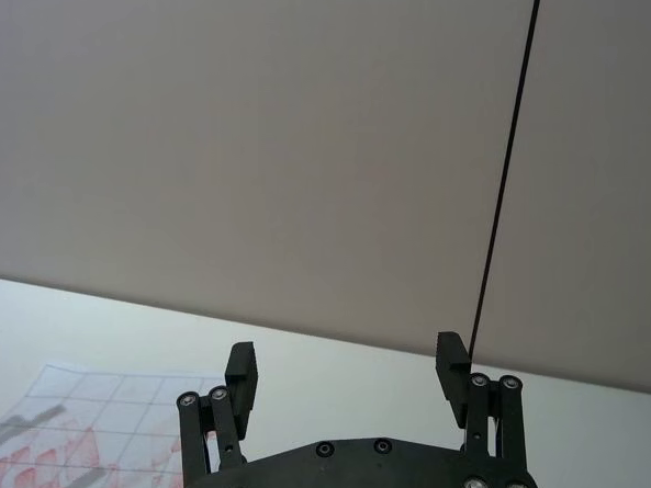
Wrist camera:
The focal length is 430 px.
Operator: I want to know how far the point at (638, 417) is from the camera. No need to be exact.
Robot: 37 cm
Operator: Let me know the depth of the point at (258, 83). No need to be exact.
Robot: 38 cm
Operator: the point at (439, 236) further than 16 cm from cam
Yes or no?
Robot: Yes
